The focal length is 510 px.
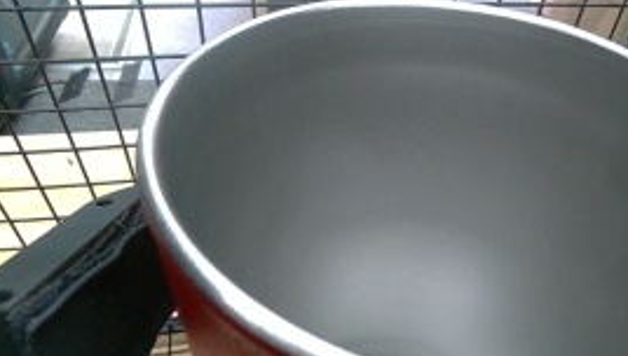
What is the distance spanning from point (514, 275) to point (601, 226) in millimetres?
20

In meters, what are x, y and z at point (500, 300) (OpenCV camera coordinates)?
(0.037, 0.024, 0.096)

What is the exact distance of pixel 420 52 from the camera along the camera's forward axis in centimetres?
10.2

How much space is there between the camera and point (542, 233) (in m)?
0.104

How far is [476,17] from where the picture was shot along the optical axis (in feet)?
0.303

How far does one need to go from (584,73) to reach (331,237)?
6.1 centimetres

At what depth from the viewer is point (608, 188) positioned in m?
0.092

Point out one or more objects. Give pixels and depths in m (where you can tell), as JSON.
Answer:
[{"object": "wire basket", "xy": [19, 62]}, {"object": "red cup", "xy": [465, 228], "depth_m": 0.115}]

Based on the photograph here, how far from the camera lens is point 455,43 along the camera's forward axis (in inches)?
3.92

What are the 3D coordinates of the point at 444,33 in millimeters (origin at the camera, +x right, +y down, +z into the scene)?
(25, -28, 97)

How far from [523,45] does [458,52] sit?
13 mm

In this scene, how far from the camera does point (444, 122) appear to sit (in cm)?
10.9

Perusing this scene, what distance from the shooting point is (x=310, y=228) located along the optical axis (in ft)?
0.328

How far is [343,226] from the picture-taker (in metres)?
0.117
